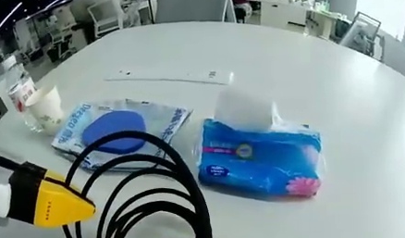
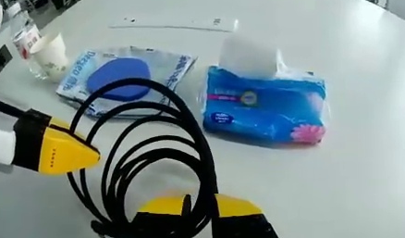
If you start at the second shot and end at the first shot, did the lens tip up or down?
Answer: up
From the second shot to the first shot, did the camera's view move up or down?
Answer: up
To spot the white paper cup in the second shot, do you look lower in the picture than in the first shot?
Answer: no
